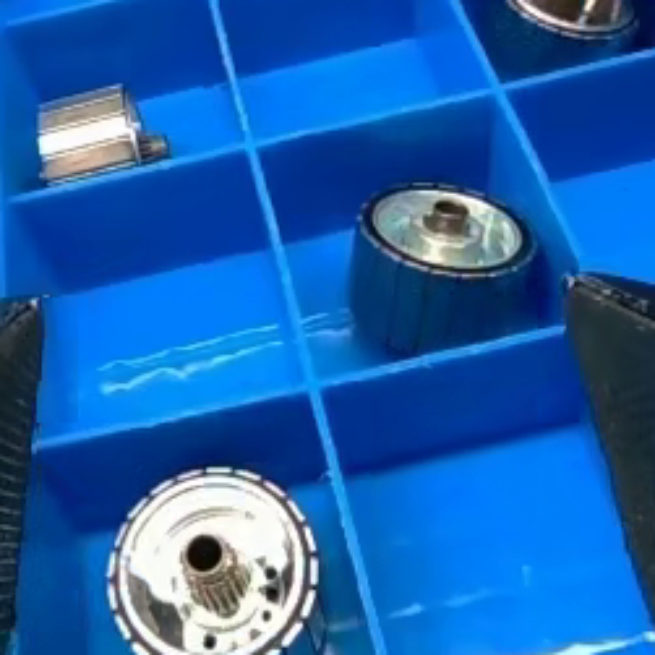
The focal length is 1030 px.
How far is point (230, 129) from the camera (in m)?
0.256
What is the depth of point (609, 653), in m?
0.168
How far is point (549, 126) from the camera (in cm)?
21.6
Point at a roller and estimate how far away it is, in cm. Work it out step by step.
Pixel: (210, 588)
Endpoints: (111, 596), (319, 585)
Size in the image = √((319 − 111)² + (596 − 585)²) = 208 px
True size ≈ 3.4 cm
Depth = focal length × true size / size in the image = 1030 × 3.4 / 208 = 16.8 cm
